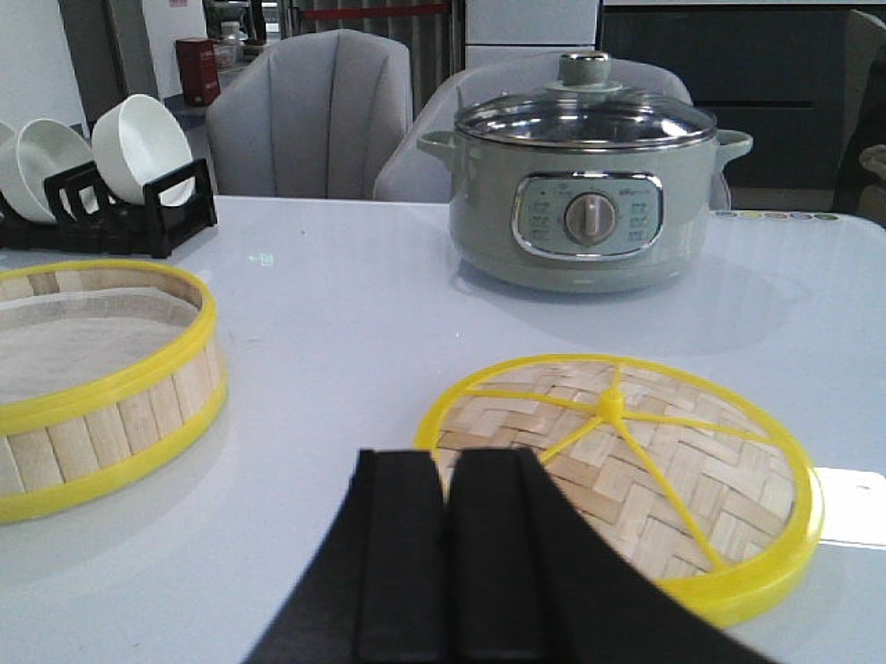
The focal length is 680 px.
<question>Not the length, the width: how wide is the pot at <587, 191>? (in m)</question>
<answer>0.25 meters.</answer>
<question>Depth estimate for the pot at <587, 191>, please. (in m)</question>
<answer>0.54 meters.</answer>
